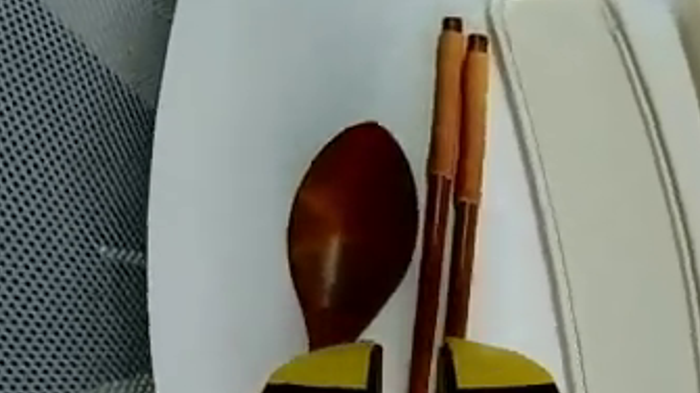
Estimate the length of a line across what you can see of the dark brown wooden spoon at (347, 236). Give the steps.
Real size ≈ 4.0 cm
Edge pixels: (289, 236), (416, 236)
Size in the image = 416 - 289 = 127 px
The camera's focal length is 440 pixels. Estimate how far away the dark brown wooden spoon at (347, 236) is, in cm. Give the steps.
Distance = focal length * real size / size in the image = 440 * 4.0 / 127 = 13.9 cm
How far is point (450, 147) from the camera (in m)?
0.15
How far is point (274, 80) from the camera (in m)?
0.16
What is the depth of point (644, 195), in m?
0.14
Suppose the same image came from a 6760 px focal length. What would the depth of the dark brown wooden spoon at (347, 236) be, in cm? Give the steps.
Distance = focal length * real size / size in the image = 6760 * 4.0 / 127 = 212.9 cm
